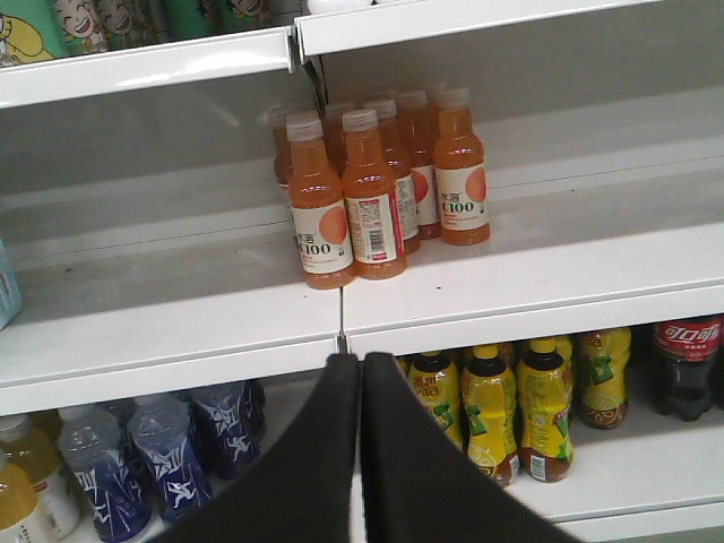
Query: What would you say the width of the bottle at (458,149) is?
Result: 2.3 in
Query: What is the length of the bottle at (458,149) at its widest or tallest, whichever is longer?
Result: 7.6 in
